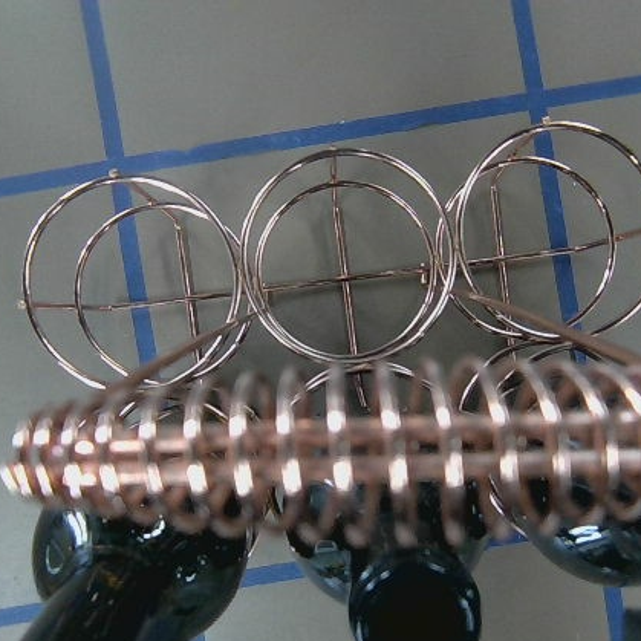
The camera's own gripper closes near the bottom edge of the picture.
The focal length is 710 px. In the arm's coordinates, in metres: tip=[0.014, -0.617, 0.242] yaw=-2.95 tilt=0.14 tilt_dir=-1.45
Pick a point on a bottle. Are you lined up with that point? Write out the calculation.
Bottle: at (410, 597)
Where the gripper would land: (399, 623)
Gap right in the picture ≈ 0.002 m
Gap up in the picture ≈ 0.010 m
Picture right, in the arm's axes = (cos(yaw), sin(yaw)) = (cos(-2.95), sin(-2.95)) = (-0.982, -0.190)
Picture up, in the arm's axes = (-sin(yaw), cos(yaw)) = (0.190, -0.982)
Move = gap right × picture right + gap up × picture up = 0.002 × (-0.982, -0.190) + 0.010 × (0.190, -0.982) = (0.000, -0.010) m
Goal = tip + move = (0.014, -0.617) + (0.000, -0.010) = (0.014, -0.627) m
Distance to move = √(0.000² + (-0.010)²) = 0.010 m
Lined up (within 0.02 m)? 0.010 < 0.02, so yes
